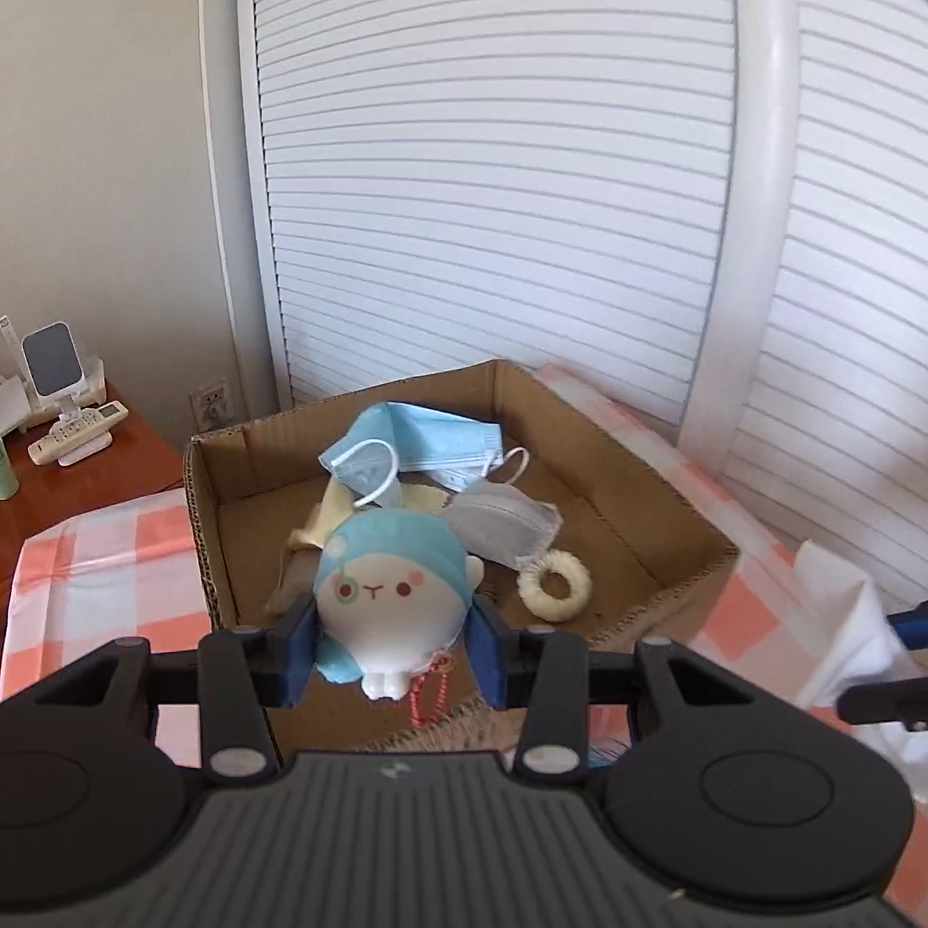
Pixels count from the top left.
front-most of the round toy at (394,584), the cardboard box at (659,565) ... The round toy.
breadth of the round toy at (394,584) ... 4cm.
point-to-point distance the cardboard box at (659,565)–the round toy at (394,584) ... 23cm.
